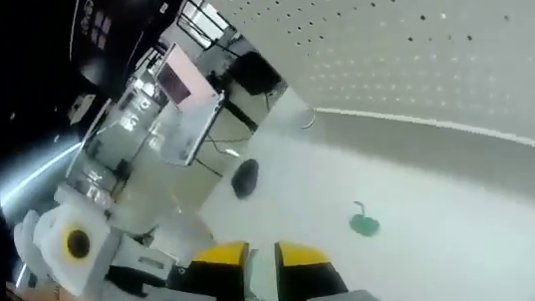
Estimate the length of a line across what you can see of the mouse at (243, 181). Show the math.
Actual size ~ 9.8 cm
Edge pixels: (241, 199), (247, 159)
Size in the image = sqrt((247 - 241)**2 + (199 - 159)**2) = 40 px
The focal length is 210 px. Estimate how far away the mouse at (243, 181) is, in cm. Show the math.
Depth = focal length * actual size / size in the image = 210 * 9.8 / 40 = 51.5 cm
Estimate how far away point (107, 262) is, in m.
0.12
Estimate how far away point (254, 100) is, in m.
2.97
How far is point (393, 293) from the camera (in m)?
0.16
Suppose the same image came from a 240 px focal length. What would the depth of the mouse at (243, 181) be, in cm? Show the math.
Depth = focal length * actual size / size in the image = 240 * 9.8 / 40 = 58.8 cm
